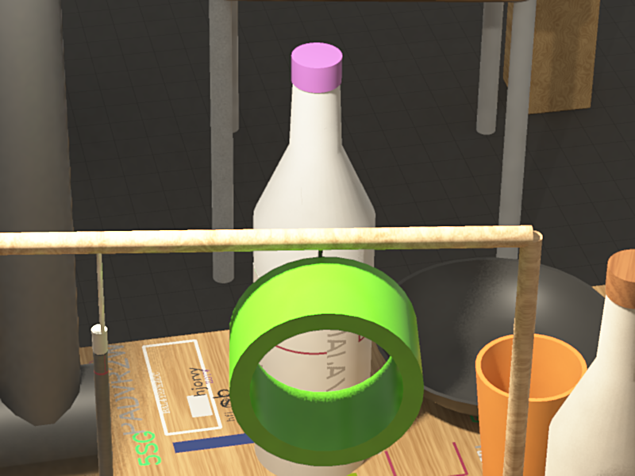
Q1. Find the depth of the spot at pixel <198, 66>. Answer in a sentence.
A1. The spot at pixel <198, 66> sits 12.0 ft from the camera.

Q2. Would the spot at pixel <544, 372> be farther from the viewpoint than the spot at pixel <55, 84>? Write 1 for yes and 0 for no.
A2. 1

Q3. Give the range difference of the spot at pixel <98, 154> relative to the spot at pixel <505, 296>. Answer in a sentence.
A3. Relative to the spot at pixel <505, 296>, the spot at pixel <98, 154> is further back by 5.7 ft.

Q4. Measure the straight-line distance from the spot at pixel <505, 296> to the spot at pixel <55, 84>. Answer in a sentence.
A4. Taking depth into account, the spot at pixel <505, 296> and the spot at pixel <55, 84> are 1.7 ft apart.

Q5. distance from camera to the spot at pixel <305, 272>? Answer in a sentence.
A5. The spot at pixel <305, 272> sits 3.9 ft from the camera.

